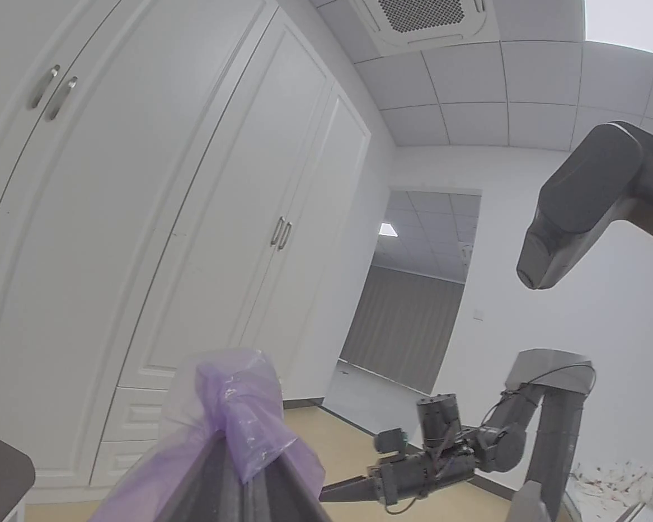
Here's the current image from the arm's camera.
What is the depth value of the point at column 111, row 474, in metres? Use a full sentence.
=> The point at column 111, row 474 appears at a camera distance of 0.558 m.
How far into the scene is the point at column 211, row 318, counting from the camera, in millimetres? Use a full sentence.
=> From the lens, the point at column 211, row 318 is about 818 mm away.
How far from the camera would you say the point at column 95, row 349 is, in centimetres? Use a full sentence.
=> In camera coordinates, the point at column 95, row 349 has a depth of 51.8 cm.
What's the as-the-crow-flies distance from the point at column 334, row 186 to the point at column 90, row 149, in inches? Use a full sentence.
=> The estimated distance from the point at column 90, row 149 to the point at column 334, row 186 is 38.1 in.
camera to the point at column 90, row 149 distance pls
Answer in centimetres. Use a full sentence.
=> The range from the camera to the point at column 90, row 149 is 45.9 cm.
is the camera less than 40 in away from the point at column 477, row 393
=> no
